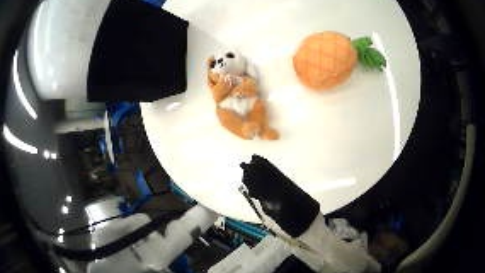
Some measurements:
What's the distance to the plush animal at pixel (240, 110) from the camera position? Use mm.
About 232 mm.

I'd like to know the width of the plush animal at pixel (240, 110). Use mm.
About 85 mm.

